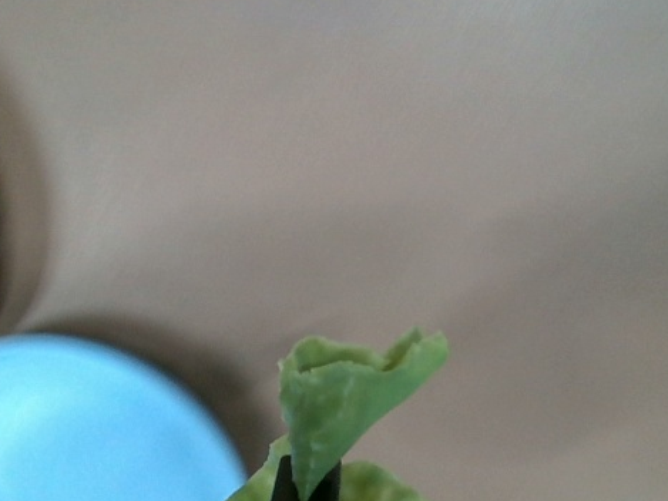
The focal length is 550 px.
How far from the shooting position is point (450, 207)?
26.6cm

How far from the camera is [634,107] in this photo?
0.248 m

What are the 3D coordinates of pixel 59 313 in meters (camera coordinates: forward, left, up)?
(0.296, 0.147, -0.034)

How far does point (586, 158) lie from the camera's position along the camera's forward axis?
25.5 centimetres

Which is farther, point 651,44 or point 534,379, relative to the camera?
point 534,379

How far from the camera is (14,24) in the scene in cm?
26.4

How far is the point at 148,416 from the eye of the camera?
0.981 ft

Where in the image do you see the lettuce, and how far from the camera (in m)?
(351, 392), 0.136 m

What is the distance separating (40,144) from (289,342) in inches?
6.21

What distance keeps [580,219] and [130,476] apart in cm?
27.6

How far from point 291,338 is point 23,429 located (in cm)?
16.2

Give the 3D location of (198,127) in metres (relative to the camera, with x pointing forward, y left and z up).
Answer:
(0.267, 0.064, 0.058)

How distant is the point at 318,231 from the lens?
27.4 centimetres

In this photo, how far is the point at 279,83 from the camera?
0.260m

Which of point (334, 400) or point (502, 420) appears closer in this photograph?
point (334, 400)

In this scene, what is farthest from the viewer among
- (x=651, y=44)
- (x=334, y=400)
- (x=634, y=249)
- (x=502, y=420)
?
(x=502, y=420)

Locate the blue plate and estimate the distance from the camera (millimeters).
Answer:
(46,467), 310 millimeters

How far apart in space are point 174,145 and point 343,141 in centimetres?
8.2

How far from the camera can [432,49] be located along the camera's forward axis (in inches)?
9.87
